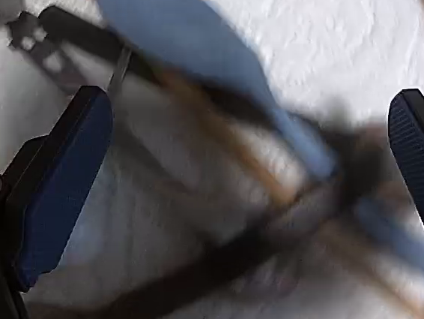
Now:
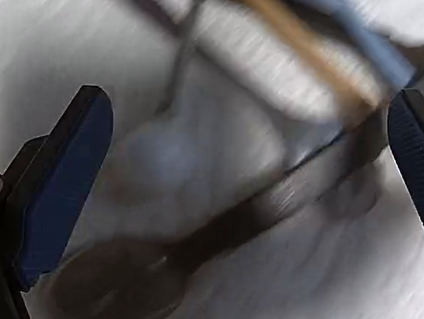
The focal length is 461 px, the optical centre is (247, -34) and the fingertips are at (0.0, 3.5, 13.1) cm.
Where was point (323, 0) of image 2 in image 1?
[245, 87]
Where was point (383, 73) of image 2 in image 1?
[305, 162]
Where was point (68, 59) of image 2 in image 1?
out of view
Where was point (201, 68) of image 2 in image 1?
[118, 150]
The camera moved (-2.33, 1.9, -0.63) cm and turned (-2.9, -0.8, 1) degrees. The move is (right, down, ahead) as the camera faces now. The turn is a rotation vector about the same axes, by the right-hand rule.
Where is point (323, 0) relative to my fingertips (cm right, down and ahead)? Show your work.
Match in image 1: (245, 87)
Lens distortion: small
Corrected for the turn = (245, 87) rotated by (2.9, 0.8, -1) degrees = (253, 62)
Shift in x = 253 - 323 = -70 px
Pixels from centre = 253 - 247 = 6 px
Depth = (focal length * move right - pixels from centre * move ahead) / shift = (461 * (-2.33) - 6 * (-0.63)) / (-70) = (-1074.13 - (-3.78)) / (-70) = -1070.35 / (-70) = 15.3 cm
Right of the camera = (x - centre x) * depth / focal length = (323 - 247) * 15.3 / 461 = 2.5 cm
Down from the camera = (y - centre y) * depth / focal length = (0 - (-34)) * 15.3 / 461 = 1.1 cm
Offset = (right, down, depth) - fingertips = (2.5, 1.1, 15.3) - (0.0, 3.5, 13.1) = (2.5, -2.4, 2.2) cm
Between the fingers? no
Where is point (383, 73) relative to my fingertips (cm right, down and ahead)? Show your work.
Match in image 1: (305, 162)
Lens distortion: significant, but it mostly cancels in the depth
Corrected for the turn = (305, 162) rotated by (2.9, 0.8, -1) degrees = (313, 134)
Shift in x = 313 - 383 = -70 px
Pixels from centre = 313 - 247 = 66 px
Depth = (focal length * move right - pixels from centre * move ahead) / shift = (461 * (-2.33) - 66 * (-0.63)) / (-70) = (-1074.13 - (-41.58)) / (-70) = -1032.55 / (-70) = 14.8 cm
Right of the camera: about 4.6 cm
Down from the camera: about 3.6 cm
Offset = (right, down, depth) - fingertips = (4.6, 3.6, 14.8) - (0.0, 3.5, 13.1) = (4.6, 0.1, 1.7) cm
Between the fingers? no
